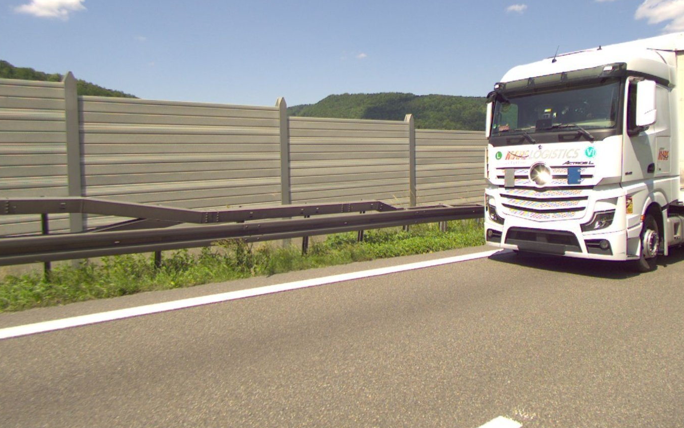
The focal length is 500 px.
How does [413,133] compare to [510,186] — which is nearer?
[510,186]

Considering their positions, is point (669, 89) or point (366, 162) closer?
point (669, 89)

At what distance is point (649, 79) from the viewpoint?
7.36 metres

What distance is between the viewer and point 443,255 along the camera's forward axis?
9.25 m

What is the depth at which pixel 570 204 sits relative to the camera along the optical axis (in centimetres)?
787

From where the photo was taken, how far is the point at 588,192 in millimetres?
7652

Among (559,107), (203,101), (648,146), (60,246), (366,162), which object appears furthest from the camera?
(366,162)

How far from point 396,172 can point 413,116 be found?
5.01 ft

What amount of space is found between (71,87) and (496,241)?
759cm

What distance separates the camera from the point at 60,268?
6.85 meters

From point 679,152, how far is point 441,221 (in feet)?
16.6

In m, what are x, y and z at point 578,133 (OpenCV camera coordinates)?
(3.70, -1.21, 7.70)

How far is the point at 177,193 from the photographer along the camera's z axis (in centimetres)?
918

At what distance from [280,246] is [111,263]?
2693 mm

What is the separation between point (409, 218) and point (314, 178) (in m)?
2.31

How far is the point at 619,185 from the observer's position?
293 inches

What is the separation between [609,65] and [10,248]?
337 inches

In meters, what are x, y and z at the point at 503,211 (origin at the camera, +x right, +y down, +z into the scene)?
(2.87, -0.04, 8.83)

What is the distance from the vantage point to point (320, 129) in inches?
438

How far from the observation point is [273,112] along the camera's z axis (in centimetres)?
1032

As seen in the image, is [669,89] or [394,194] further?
[394,194]

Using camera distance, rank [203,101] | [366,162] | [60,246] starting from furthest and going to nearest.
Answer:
[366,162] → [203,101] → [60,246]

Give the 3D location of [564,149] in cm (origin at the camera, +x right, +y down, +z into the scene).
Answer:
(357, -99, 792)
